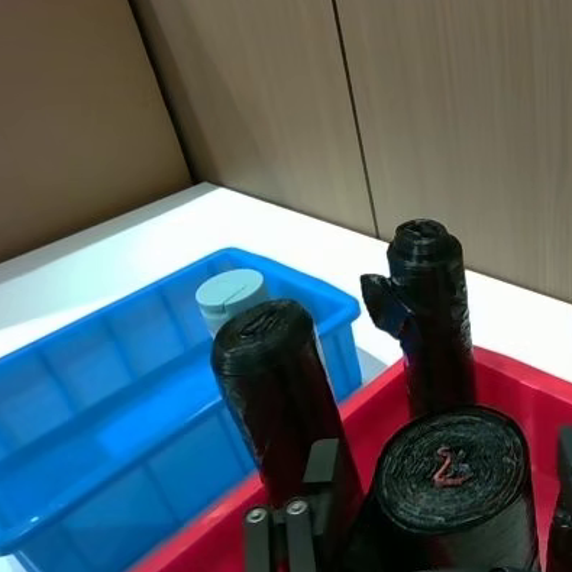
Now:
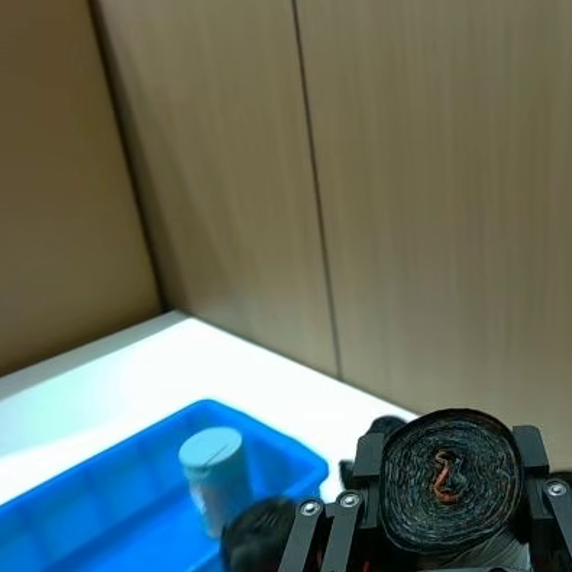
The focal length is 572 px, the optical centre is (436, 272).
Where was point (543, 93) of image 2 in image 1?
out of view
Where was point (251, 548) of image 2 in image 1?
[246, 349]
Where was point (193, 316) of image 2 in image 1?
[223, 186]
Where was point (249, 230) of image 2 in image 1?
[270, 77]
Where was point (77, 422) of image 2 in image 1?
[108, 286]
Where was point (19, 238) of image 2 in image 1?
[32, 101]
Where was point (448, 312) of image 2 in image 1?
[493, 139]
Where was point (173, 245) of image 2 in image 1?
[195, 109]
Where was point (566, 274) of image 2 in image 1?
out of view
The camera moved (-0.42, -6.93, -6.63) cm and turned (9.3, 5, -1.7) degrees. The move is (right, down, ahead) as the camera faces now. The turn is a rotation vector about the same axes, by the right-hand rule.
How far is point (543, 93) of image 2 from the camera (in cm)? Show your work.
In image 1: out of view, so can't triangulate
Estimated depth: about 42.3 cm
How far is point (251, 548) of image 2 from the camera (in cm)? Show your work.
In image 1: (246, 349)
Lens distortion: small
Corrected for the turn = (246, 349) rotated by (-9.3, -5, 1.7) degrees = (177, 444)
Disparity in y = 444 - 548 = -104 px
Pixels from centre = 444 - 272 = 172 px
Depth = (focal length * move down - pixels from centre * move ahead) / disparity = (572 * (-6.93) - 172 * (-6.63)) / (-104) = (-3963.96 - (-1140.36)) / (-104) = -2823.6 / (-104) = 27.1 cm
